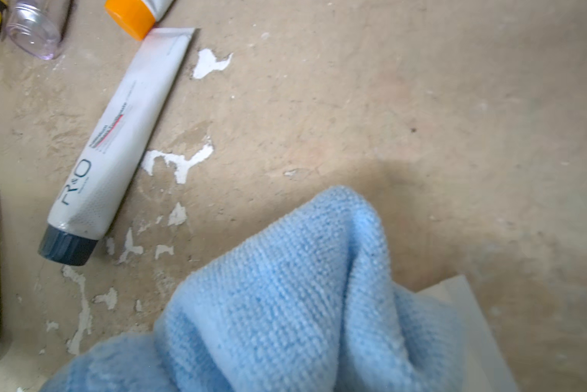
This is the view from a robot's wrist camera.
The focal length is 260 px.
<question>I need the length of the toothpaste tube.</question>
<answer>about 169 mm</answer>
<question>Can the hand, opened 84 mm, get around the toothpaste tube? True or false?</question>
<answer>true</answer>
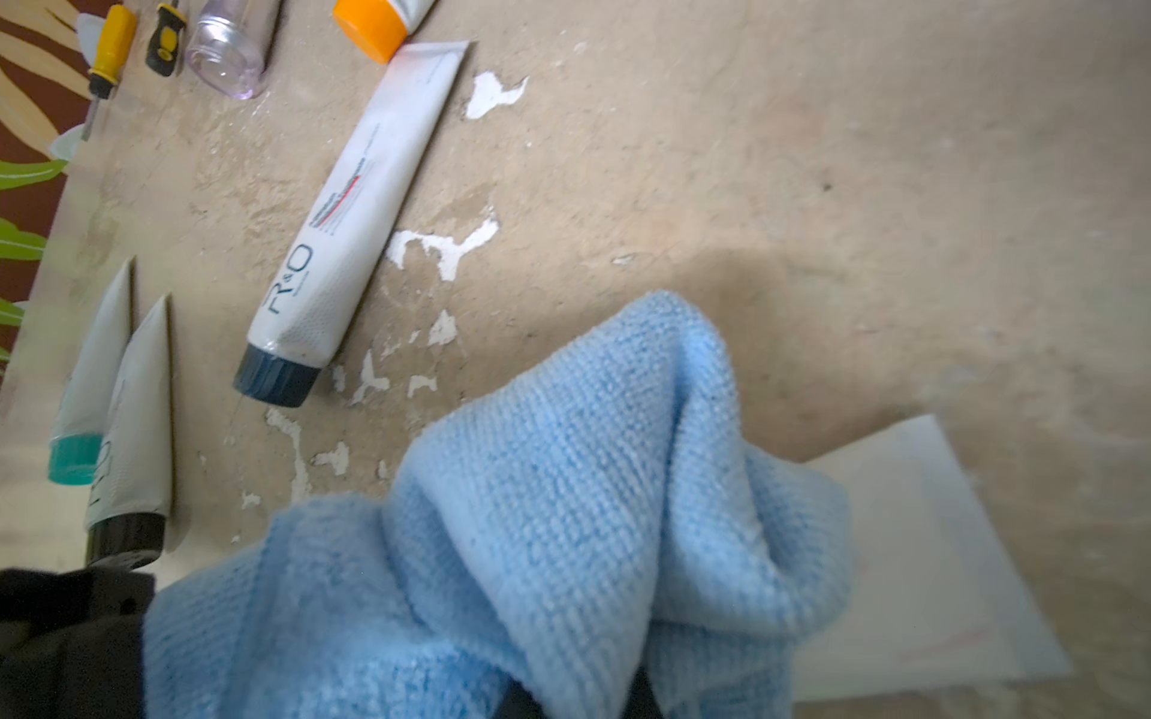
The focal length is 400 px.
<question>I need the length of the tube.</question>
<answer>about 169 mm</answer>
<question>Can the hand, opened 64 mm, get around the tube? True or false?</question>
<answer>true</answer>
